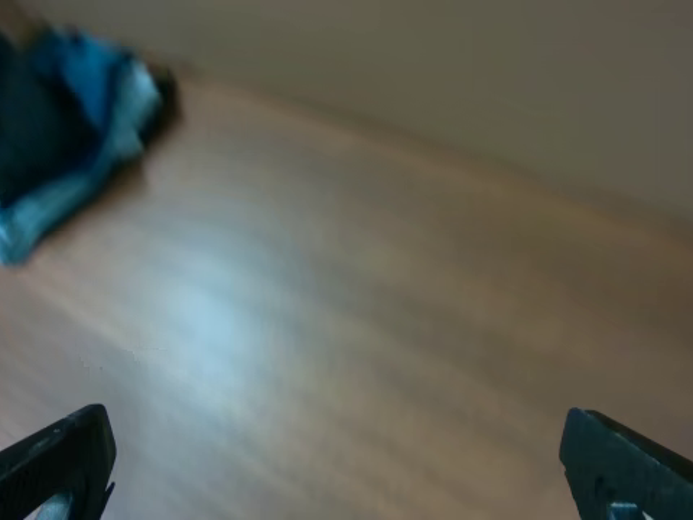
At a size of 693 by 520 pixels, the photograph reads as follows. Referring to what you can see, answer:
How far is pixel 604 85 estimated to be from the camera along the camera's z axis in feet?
1.255

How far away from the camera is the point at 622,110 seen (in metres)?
0.395

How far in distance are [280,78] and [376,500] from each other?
50.3 cm

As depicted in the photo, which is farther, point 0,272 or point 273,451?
point 0,272

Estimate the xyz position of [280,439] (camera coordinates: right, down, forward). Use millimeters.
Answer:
(-63, 172, 449)

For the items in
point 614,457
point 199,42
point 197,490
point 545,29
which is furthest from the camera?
point 199,42

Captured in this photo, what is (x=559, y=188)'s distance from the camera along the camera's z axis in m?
0.524

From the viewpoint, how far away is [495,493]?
1.318 feet

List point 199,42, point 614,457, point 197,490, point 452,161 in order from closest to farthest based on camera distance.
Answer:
point 614,457 → point 197,490 → point 452,161 → point 199,42

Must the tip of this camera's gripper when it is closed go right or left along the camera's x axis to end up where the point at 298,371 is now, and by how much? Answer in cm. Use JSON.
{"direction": "left", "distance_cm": 4.9}

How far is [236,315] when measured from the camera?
52.0 cm

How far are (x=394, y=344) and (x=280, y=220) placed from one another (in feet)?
0.685

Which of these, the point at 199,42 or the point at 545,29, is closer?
the point at 545,29

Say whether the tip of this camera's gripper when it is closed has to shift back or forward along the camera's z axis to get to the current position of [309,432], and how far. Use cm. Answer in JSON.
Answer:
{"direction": "forward", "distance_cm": 35.4}

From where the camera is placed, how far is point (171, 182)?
0.629 m

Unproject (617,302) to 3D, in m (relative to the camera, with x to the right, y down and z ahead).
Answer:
(0.270, 0.042, 0.463)

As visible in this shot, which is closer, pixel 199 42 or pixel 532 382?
pixel 532 382

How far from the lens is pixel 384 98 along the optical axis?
0.540m

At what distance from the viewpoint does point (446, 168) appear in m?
0.572

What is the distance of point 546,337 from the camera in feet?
1.504

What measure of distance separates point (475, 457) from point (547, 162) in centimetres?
30.8

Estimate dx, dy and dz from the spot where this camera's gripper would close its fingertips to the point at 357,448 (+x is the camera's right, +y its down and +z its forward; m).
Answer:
(0.010, 0.141, 0.340)

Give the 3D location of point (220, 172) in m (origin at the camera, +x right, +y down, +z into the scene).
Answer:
(-0.168, -0.117, 0.624)

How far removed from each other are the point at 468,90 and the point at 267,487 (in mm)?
427

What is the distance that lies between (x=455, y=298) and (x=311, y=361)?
0.164 meters

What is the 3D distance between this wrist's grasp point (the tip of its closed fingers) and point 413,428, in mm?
368

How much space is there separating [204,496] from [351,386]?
0.170 metres
